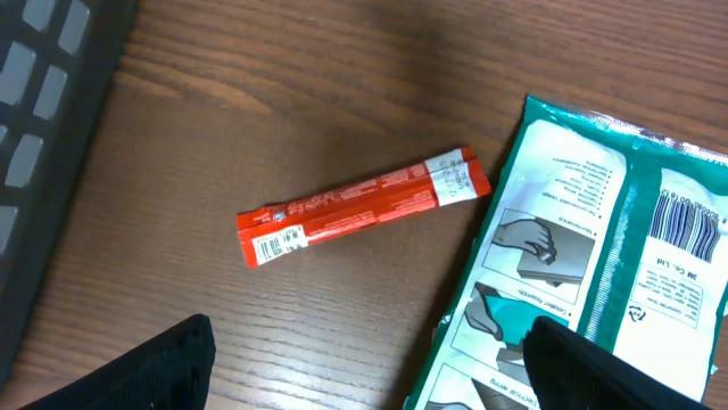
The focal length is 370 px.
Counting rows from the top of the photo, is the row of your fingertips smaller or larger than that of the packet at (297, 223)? larger
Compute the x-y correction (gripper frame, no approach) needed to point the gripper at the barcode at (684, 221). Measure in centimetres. right 17.7 centimetres, down 2.5 centimetres
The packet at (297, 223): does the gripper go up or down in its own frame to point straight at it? down
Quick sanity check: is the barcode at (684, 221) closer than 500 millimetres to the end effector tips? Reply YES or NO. YES
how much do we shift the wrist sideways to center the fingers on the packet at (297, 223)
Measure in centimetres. left 4.1 centimetres
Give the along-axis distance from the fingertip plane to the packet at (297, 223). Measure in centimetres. approximately 12.6 centimetres
